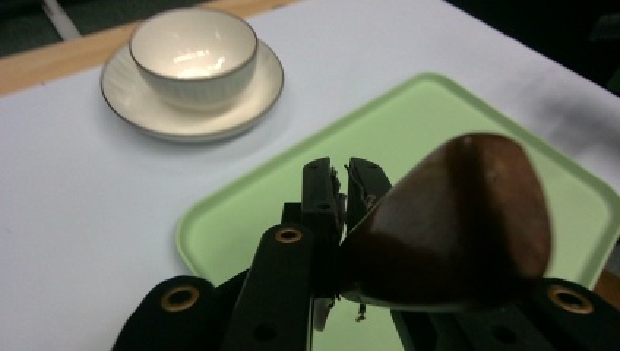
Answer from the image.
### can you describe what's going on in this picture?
a black gripper is holding a shiny dark brown object over a light green tray. the tray is on a white surface, and a pale bowl sits on a saucer nearby.

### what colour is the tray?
the tray is light green.

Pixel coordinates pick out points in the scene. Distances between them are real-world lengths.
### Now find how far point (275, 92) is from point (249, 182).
Point (249, 182) and point (275, 92) sit about 10.3 cm from each other.

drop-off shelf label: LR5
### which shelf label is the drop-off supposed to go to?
it should go to the shelf labelled LR5.

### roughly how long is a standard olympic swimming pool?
50 metres

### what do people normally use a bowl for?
a bowl is normally used for holding food like soup or cereal.

